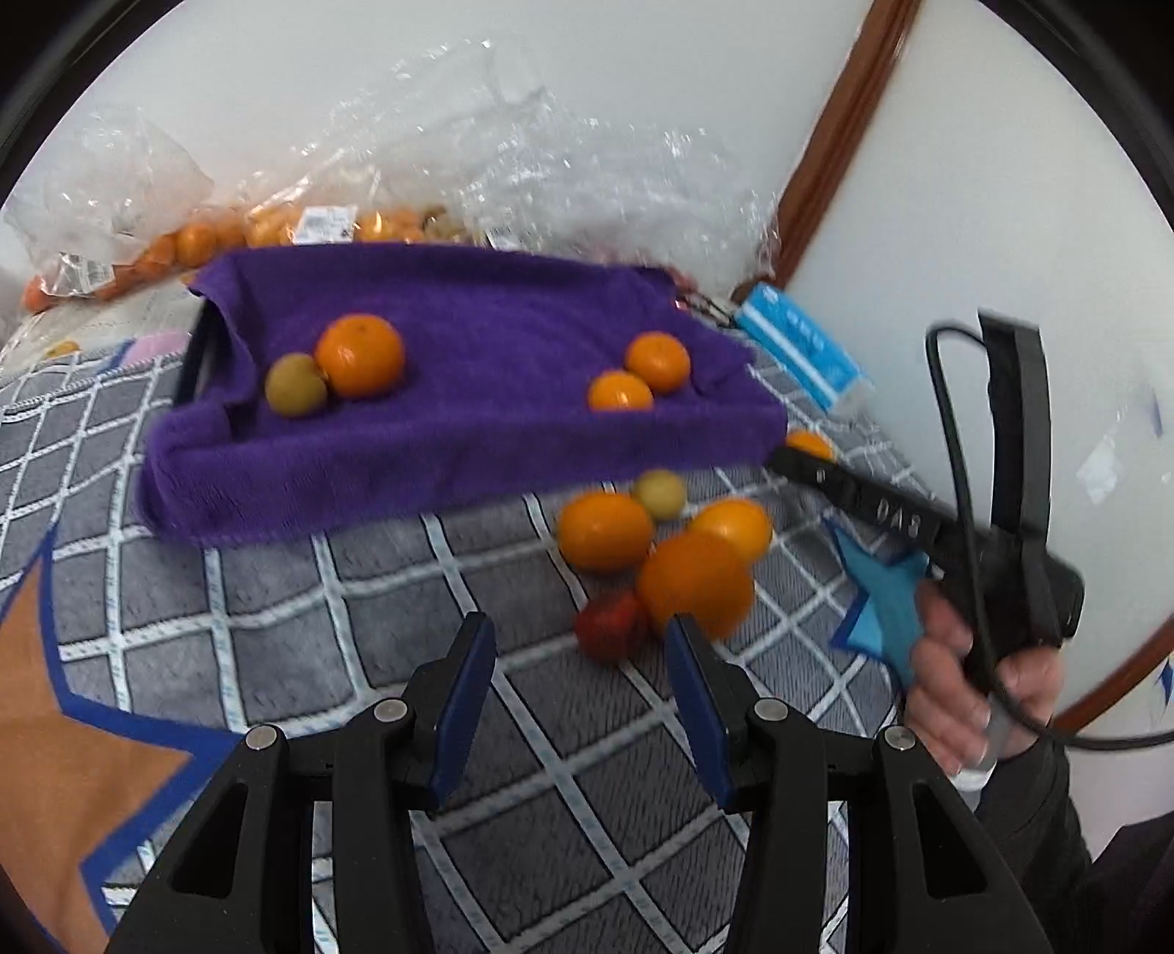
1. If the camera turned toward the small yellow-green fruit at 295,385 and badly overshot, from which edge of the view would the small yellow-green fruit at 295,385 leave, left or right?
right
2. If I exchange the positions of the small red fruit at 613,624 and the small yellow-green fruit at 295,385, which way does the small red fruit at 613,624 travel in this photo, left or right?
left
